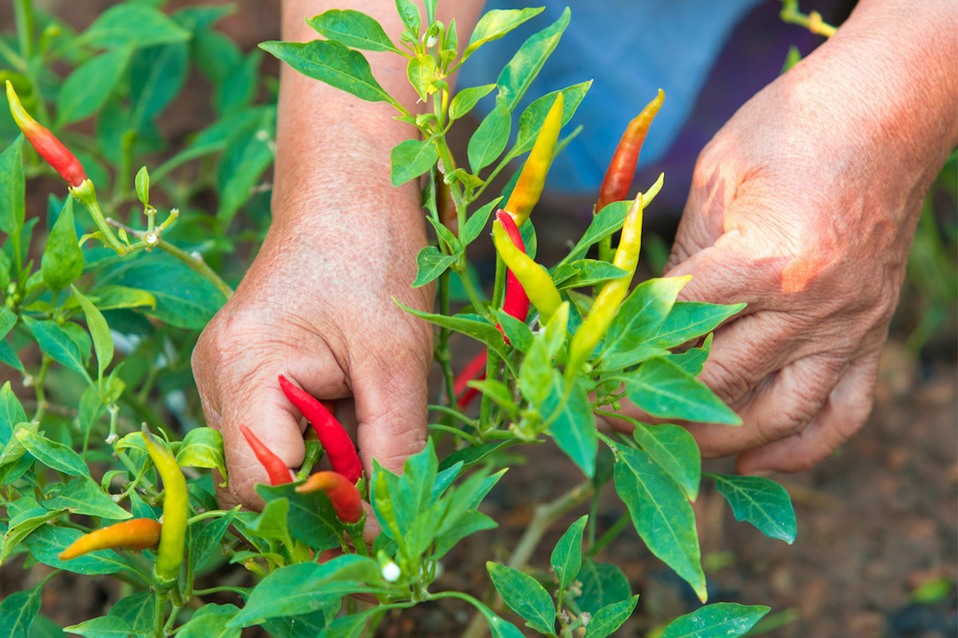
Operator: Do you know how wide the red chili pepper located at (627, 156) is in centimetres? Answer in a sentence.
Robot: I'd say 1.0 centimeters.
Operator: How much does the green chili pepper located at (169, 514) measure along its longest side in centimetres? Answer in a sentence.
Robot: It's 5.6 centimeters long.
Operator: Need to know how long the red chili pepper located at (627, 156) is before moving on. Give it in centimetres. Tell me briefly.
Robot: Best guess, 5.6 centimeters.
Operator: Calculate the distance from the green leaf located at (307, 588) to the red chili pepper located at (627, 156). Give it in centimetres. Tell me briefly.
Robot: roughly 21.8 centimeters
